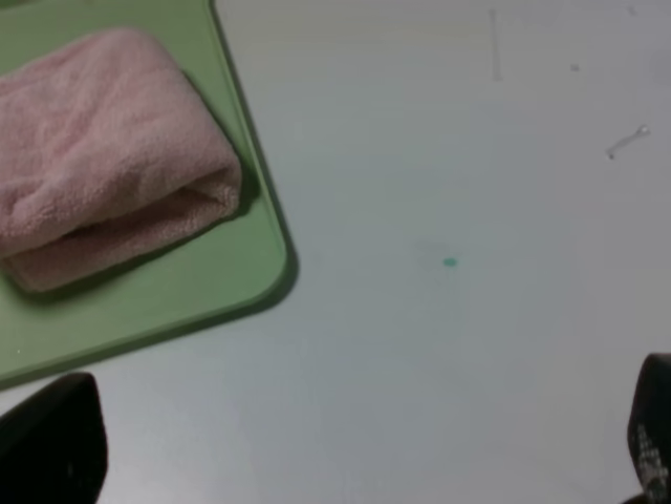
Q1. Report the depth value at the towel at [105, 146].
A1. 395 millimetres.

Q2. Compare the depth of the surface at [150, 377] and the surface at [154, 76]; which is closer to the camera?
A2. The surface at [150, 377].

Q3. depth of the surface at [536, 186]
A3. 432 millimetres.

